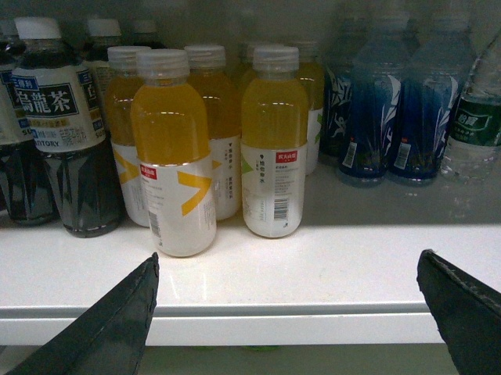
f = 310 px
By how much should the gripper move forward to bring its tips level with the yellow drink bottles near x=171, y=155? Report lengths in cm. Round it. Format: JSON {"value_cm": 16}
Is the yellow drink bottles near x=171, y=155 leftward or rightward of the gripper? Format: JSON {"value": "left"}
